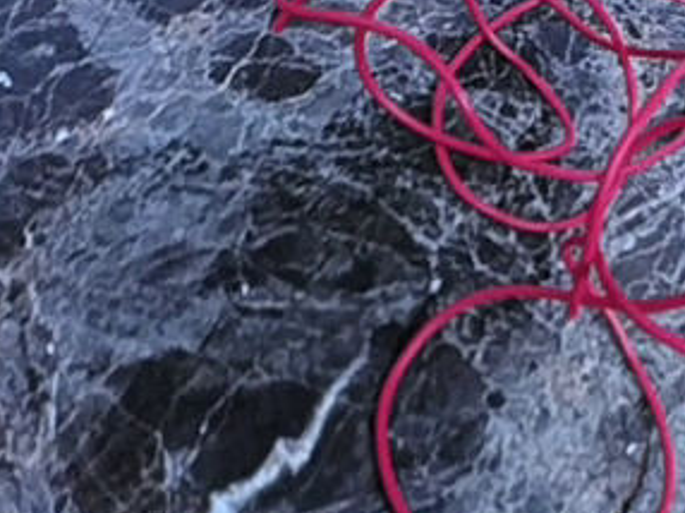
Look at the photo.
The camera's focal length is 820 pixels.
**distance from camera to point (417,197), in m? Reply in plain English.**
About 0.144 m from the camera.

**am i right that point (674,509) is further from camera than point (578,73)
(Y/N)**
N

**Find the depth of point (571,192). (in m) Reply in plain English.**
That's 0.154 m.

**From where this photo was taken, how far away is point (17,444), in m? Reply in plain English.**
I'd estimate 0.113 m.

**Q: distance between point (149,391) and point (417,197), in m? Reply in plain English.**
roughly 0.057 m

